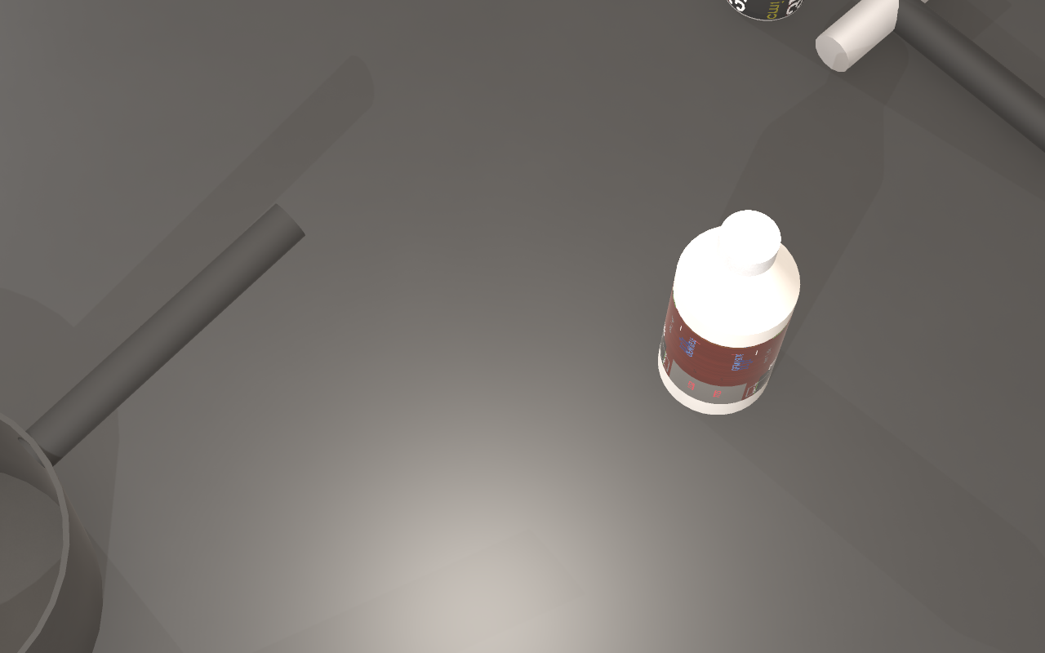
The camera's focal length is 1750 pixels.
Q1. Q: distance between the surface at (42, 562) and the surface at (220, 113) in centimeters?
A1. 29 cm

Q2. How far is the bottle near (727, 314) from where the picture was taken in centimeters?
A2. 88 cm

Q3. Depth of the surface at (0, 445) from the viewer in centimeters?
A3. 90 cm

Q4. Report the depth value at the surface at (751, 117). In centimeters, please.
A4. 106 cm

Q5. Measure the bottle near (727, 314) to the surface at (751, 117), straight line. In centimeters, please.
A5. 22 cm

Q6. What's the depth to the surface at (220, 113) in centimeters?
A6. 105 cm

